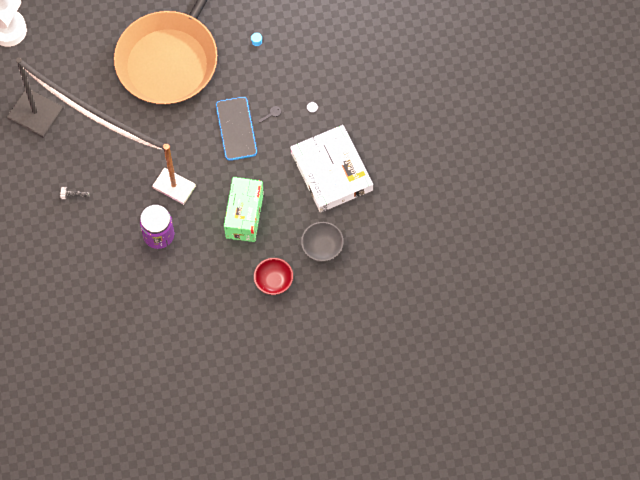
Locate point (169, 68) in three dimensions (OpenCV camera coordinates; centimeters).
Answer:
(-35.2, -40.1, 570.6)

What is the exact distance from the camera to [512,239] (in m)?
5.528

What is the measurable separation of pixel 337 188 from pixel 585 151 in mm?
580

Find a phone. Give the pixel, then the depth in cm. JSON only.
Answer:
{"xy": [236, 128], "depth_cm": 563.9}

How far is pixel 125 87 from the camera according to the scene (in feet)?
18.519

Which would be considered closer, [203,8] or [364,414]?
[364,414]

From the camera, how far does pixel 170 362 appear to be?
543.6 centimetres

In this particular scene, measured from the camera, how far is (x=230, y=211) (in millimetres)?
5492

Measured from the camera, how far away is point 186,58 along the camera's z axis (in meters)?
5.715

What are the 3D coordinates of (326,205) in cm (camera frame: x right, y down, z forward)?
(1.5, -7.8, 554.1)

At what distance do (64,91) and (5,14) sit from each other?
306mm

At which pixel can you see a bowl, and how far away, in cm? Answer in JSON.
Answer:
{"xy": [322, 241], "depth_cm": 553.3}

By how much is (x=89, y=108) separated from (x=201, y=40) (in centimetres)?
41.1

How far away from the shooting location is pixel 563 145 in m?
5.613

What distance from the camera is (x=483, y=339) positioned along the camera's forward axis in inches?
214.14

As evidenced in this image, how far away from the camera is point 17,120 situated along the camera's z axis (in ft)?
18.544

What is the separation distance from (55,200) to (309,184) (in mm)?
584
